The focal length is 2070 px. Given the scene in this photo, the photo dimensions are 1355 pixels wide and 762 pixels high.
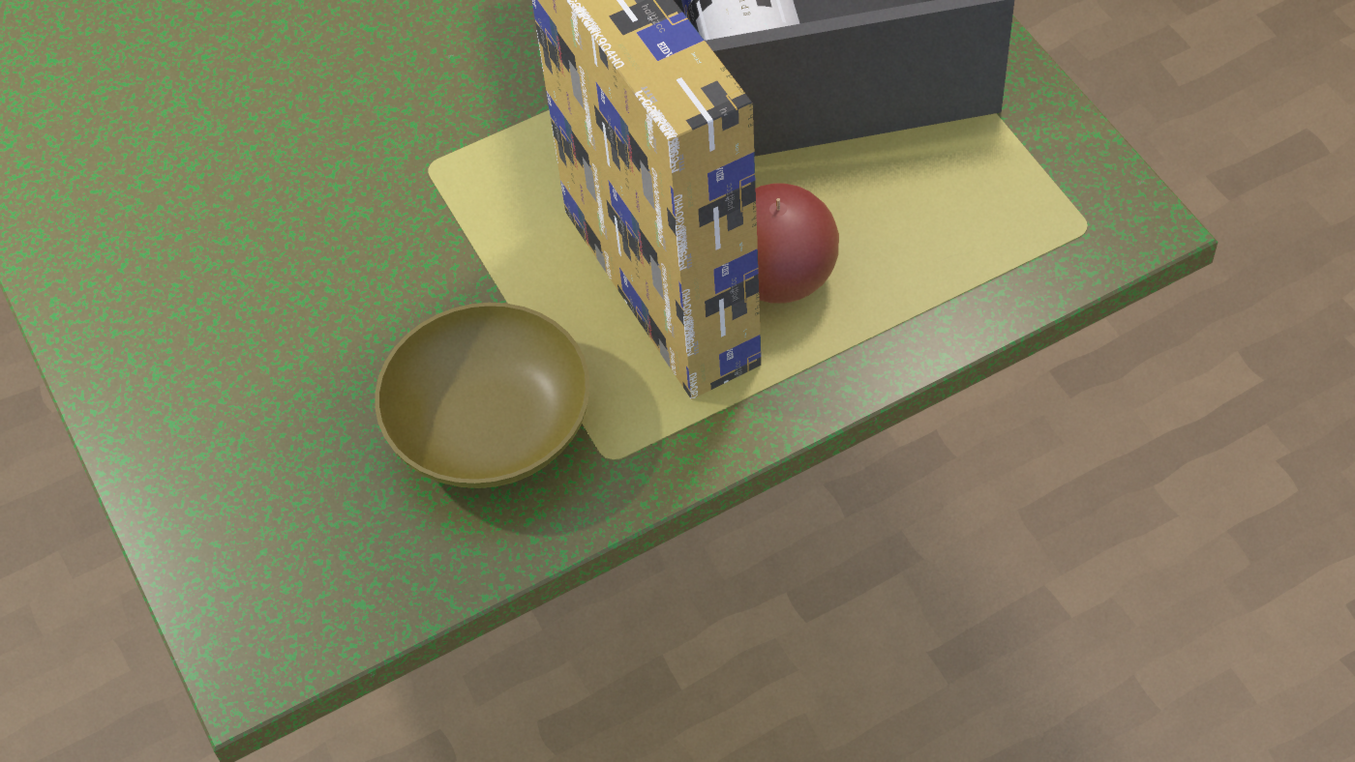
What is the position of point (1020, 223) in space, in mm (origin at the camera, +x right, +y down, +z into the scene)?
(245, -112, 1473)

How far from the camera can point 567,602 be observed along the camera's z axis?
213.1cm

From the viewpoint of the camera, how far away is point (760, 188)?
1.417 m

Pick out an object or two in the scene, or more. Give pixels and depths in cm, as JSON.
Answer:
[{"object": "bowl", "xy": [482, 395], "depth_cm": 141.1}]

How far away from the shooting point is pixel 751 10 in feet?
4.882

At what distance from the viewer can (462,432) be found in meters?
1.395

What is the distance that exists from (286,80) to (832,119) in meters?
0.424

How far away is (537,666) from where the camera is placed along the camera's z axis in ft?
6.865

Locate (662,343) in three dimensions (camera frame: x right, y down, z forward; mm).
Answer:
(-10, -25, 1408)

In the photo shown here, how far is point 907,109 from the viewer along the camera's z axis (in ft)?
4.948

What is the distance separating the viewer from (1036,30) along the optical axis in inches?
99.67

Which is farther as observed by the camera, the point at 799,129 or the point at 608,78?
the point at 799,129

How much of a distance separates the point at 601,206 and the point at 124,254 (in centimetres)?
36.8

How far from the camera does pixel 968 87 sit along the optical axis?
1500mm

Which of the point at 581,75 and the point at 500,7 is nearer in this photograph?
the point at 581,75

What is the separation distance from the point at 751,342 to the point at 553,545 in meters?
0.191

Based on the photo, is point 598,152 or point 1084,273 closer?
point 598,152

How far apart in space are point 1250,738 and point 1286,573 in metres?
0.190
